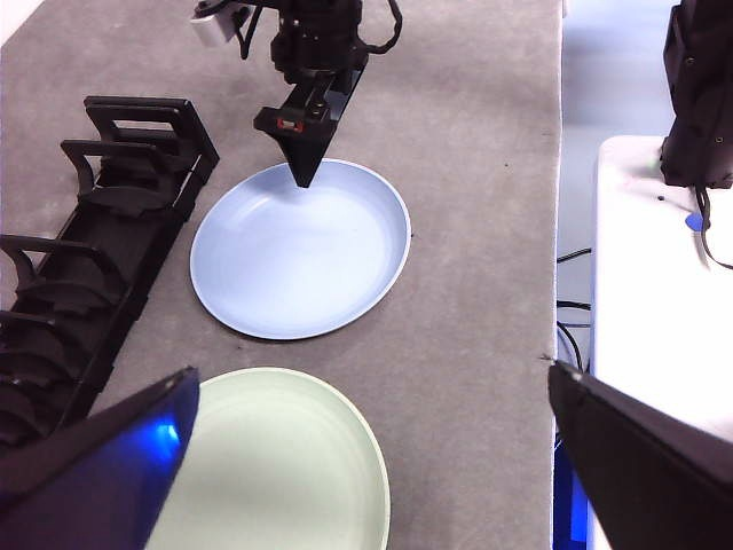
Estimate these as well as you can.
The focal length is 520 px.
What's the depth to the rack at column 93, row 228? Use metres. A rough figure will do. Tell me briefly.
Depth: 0.52 m.

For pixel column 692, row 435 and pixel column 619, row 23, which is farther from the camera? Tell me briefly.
Pixel column 619, row 23, I'd say.

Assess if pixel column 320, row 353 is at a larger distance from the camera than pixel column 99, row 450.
yep

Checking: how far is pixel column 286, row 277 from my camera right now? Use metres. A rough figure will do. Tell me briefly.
It's roughly 0.47 m from the lens.

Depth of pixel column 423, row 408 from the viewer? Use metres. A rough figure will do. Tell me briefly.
Close to 0.39 m.

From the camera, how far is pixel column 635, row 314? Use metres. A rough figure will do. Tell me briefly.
I'd say 0.41 m.

